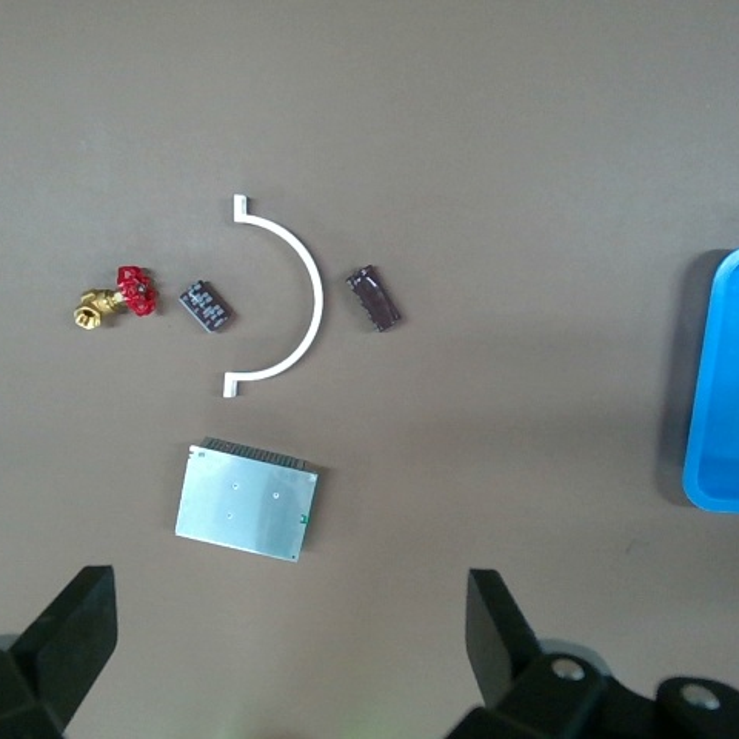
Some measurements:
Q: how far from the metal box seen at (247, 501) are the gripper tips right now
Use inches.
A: The metal box seen at (247, 501) is 17.6 inches away.
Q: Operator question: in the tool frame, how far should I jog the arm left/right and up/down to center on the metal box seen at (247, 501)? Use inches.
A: In the tool frame, pointing the fingers straight at the metal box seen at (247, 501) calls for a shift of 2.8 inches to the left and 4.0 inches down.
